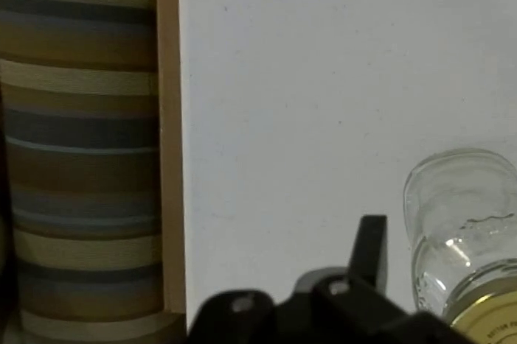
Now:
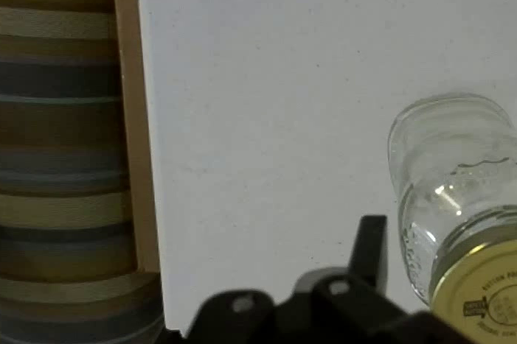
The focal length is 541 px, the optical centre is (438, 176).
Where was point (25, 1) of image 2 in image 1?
[77, 62]
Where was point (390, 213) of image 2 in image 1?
[402, 258]
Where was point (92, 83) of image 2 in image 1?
[132, 135]
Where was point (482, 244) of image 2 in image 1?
[488, 295]
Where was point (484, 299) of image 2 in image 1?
out of view
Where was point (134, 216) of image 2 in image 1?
[164, 259]
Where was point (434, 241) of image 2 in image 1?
[444, 290]
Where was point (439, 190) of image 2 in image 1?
[450, 242]
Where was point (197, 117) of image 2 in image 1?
[227, 168]
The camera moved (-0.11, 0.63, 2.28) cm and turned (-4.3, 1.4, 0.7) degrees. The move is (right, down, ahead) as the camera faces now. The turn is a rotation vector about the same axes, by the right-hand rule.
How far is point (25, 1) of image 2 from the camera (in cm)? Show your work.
In image 1: (77, 62)
Lens distortion: small
Corrected for the turn = (77, 62) rotated by (4.3, -1.4, -0.7) degrees = (49, 21)
Disparity in x = 49 - 25 = 24 px
Pixels from centre = 49 - 438 = -389 px
Depth = (focal length × move right - pixels from centre × move ahead) / disparity = (541 × (-0.11) - (-389) × 2.28) / 24 = (-59.51 - (-886.92)) / 24 = 827.41 / 24 = 34.5 cm
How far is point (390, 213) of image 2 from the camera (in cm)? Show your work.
In image 1: (402, 258)
Lens distortion: small
Corrected for the turn = (402, 258) rotated by (4.3, -1.4, -0.7) degrees = (390, 217)
Disparity in y = 217 - 213 = 4 px, too small to triangulate
Estimated depth ≈ 38.0 cm
